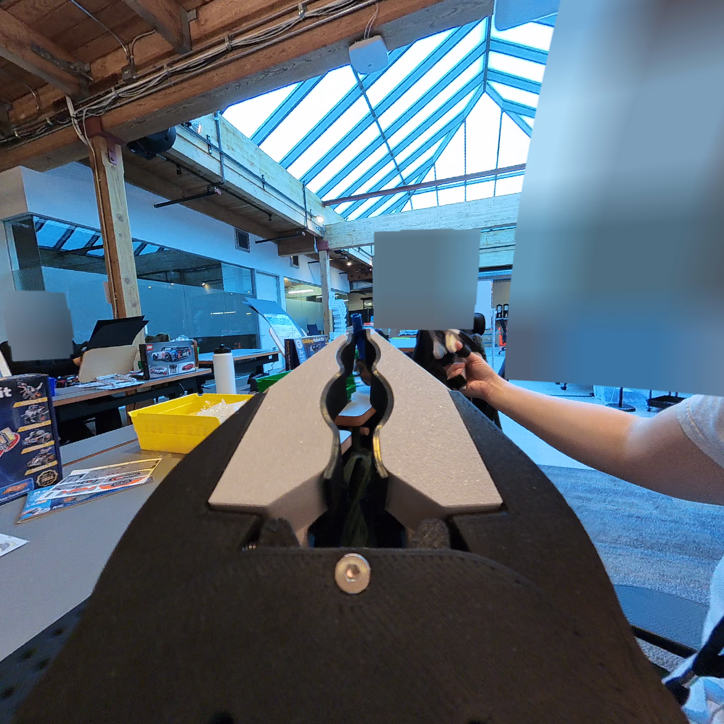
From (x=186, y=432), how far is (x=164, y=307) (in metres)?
5.175

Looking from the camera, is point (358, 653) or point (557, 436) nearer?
point (358, 653)

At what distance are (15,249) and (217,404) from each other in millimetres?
4886

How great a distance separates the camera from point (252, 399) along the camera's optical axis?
9.4 centimetres

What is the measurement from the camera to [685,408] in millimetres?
396

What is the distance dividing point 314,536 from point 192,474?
2.997 feet

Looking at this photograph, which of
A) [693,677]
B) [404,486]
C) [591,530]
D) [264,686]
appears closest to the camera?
[264,686]

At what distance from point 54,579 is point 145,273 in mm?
5448

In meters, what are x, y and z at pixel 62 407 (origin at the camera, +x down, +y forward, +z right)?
(0.259, 1.716, -1.693)

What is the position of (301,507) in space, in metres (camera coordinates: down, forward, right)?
(0.033, 0.068, -0.014)

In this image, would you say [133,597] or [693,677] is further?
[693,677]

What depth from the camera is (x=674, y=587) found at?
1.105 meters

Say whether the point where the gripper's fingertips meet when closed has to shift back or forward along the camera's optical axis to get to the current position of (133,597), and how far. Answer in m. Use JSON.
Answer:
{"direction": "back", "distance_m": 0.102}

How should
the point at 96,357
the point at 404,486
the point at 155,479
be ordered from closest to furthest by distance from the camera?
the point at 404,486 < the point at 155,479 < the point at 96,357

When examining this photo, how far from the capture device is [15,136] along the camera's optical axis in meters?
3.083

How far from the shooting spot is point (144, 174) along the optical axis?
4484 mm

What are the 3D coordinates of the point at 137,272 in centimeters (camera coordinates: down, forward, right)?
(-134.0, 456.3, -337.9)

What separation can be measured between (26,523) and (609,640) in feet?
2.498

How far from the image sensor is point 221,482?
0.069m

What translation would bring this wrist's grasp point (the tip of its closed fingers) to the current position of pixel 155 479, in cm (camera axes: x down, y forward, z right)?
(25.3, 46.2, -41.8)

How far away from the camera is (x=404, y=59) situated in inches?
189.34

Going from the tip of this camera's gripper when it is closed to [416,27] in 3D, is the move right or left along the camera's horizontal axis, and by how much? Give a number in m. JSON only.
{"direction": "right", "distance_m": 0.355}

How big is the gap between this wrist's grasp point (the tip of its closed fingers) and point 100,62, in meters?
4.334

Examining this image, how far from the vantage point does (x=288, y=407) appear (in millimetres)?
90

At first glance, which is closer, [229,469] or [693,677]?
[229,469]

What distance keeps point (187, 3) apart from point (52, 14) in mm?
1056

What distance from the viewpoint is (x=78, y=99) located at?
278.1cm
